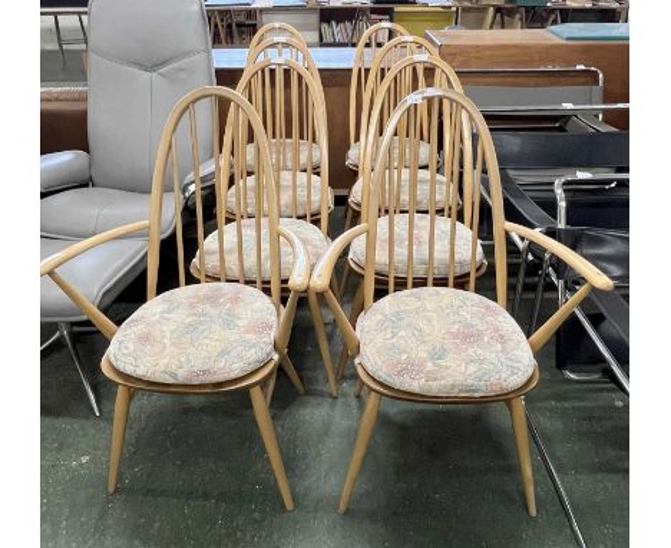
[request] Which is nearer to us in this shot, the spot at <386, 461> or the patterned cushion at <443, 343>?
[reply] The patterned cushion at <443, 343>, it seems.
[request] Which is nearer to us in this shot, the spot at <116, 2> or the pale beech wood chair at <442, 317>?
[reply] The pale beech wood chair at <442, 317>, it seems.
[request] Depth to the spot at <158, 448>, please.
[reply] Depth: 247.2 cm.
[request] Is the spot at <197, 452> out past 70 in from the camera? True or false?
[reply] True
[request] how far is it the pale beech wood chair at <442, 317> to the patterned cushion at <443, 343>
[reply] Roughly 10.3 cm.
